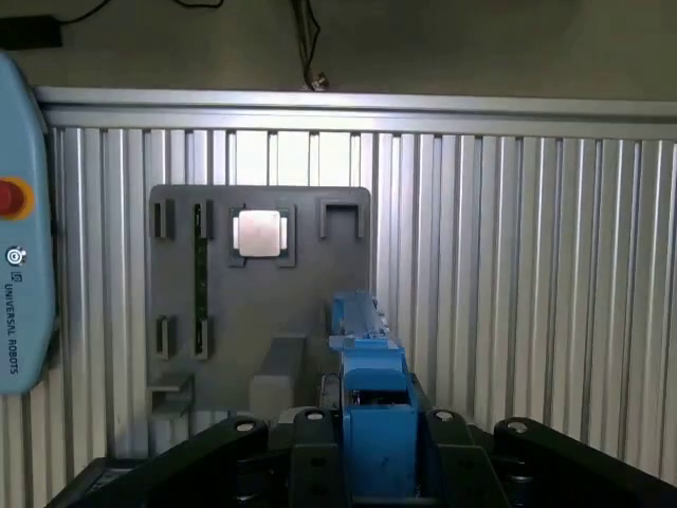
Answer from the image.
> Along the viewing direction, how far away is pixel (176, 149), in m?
0.390
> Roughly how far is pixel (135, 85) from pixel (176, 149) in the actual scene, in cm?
97.8
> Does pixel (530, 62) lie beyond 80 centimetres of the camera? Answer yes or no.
yes
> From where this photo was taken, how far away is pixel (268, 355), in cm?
32.7
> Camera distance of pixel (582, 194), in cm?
40.7
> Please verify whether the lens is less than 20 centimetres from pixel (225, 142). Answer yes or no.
no
